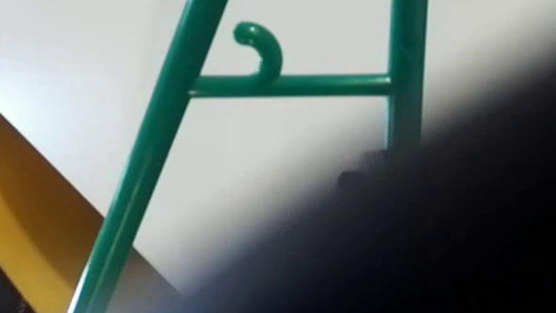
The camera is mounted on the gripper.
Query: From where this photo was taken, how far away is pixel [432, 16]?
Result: 414 mm
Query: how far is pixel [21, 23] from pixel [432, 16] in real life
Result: 514 mm
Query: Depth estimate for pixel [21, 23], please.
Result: 733 mm
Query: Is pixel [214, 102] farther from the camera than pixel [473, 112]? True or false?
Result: True
